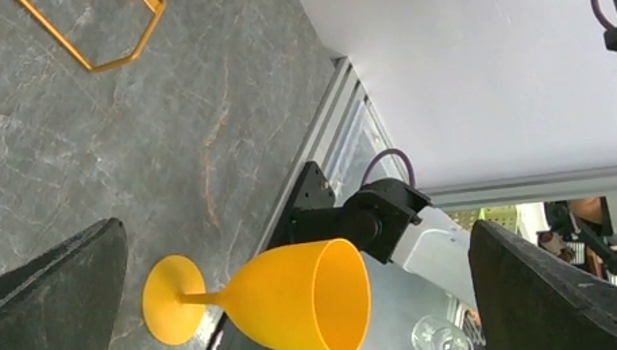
Is the spot at x=475, y=130 nearer the camera than the spot at x=92, y=246, or is it the reverse?
1: the spot at x=475, y=130
2: the spot at x=92, y=246
2
What is the depth value of the spot at x=529, y=312?
1: 228 mm
2: 110 mm
3: 985 mm
4: 474 mm
2
What is the distance between the camera and the spot at x=20, y=79?
1: 405 mm
2: 85 mm
3: 186 mm
1
What's the camera's distance to the spot at x=482, y=41?
1: 774 mm
2: 455 mm
3: 267 mm
1
Please determine whether the spot at x=4, y=60 is closer to the camera than the spot at x=176, y=91.
1: Yes
2: No
1
Calculate the distance from the spot at x=482, y=41 to the spot at x=92, y=246.
1: 3907 mm
2: 734 mm
3: 1282 mm
4: 2238 mm
2
